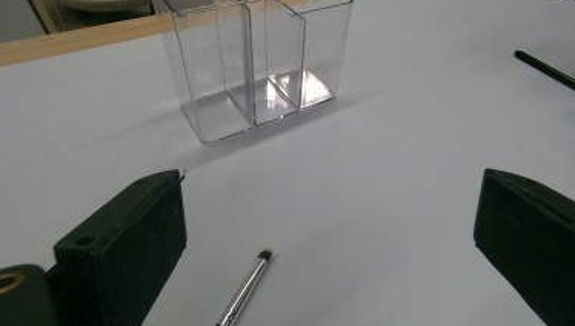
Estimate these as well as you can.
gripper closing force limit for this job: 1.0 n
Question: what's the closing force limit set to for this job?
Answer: 1.0 n

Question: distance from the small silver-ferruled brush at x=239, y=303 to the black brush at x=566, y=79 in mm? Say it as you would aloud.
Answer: three hundred seventy-seven millimetres

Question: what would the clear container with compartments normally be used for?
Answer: holding and sorting small items

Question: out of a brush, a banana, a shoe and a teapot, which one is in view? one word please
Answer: brush

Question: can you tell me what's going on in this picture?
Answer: a gripper's two dark jaws are open over a white table with a clear divided holder, a small brush and a thin black stick-like item on it.

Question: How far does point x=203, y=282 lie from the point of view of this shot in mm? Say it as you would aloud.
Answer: one hundred eighty-three millimetres

